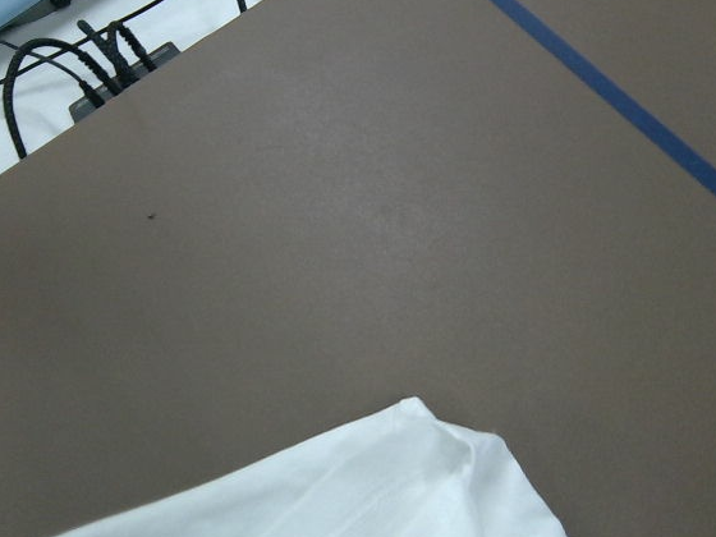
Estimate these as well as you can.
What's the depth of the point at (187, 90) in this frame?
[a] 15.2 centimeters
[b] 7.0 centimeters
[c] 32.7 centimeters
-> [c]
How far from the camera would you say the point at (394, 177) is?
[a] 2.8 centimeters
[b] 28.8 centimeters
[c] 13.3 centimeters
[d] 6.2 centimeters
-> [b]
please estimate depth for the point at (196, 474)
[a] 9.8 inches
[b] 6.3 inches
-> [a]
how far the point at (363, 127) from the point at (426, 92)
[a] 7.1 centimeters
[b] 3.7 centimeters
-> [b]
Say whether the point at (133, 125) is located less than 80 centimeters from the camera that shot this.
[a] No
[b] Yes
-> [b]
